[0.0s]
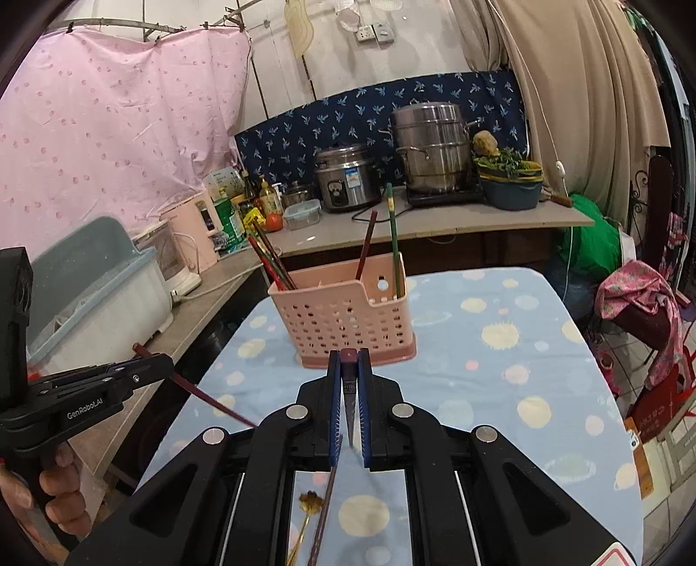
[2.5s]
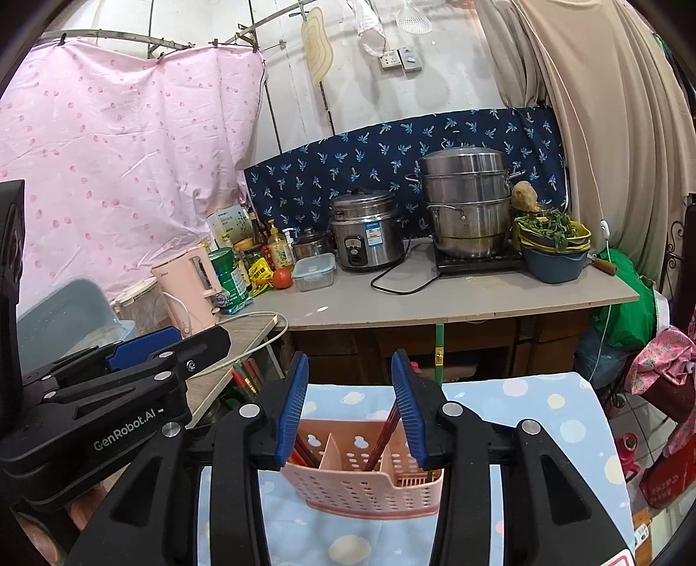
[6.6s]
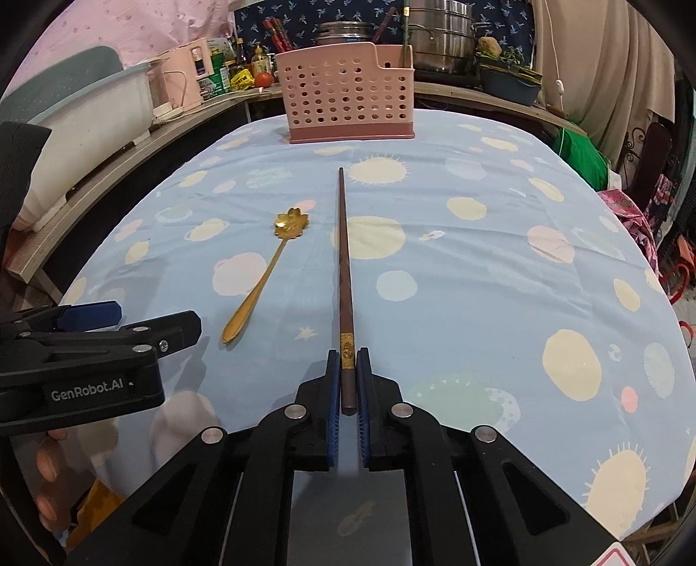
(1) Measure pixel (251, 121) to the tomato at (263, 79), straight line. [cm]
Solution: 24.1 cm
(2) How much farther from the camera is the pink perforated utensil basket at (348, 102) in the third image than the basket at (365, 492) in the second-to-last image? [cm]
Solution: 7.6 cm
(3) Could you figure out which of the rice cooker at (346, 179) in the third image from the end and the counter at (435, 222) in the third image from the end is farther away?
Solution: the rice cooker
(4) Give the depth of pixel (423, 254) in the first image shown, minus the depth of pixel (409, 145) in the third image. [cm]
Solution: 55.1 cm
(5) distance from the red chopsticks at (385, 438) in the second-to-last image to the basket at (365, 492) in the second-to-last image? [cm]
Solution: 6.4 cm
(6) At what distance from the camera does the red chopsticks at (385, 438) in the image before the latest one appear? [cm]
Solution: 24.0 cm
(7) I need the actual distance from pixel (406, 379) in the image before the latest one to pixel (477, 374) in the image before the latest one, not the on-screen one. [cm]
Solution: 113.8 cm
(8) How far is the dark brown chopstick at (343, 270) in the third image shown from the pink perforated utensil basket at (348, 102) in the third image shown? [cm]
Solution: 27.5 cm
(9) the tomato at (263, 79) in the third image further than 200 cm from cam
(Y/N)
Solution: N
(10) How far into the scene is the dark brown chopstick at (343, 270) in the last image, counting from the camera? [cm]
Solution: 16.3 cm
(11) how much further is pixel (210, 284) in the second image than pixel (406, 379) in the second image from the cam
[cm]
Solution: 63.2 cm
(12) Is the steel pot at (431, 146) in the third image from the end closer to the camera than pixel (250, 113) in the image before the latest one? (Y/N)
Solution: Y
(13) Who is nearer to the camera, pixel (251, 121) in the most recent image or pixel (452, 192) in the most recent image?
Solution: pixel (452, 192) in the most recent image
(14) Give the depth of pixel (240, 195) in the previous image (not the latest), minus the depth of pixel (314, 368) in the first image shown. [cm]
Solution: 75.2 cm
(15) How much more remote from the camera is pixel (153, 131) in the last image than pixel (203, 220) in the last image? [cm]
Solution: 20.8 cm
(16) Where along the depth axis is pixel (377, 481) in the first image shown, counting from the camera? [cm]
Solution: 24.1 cm
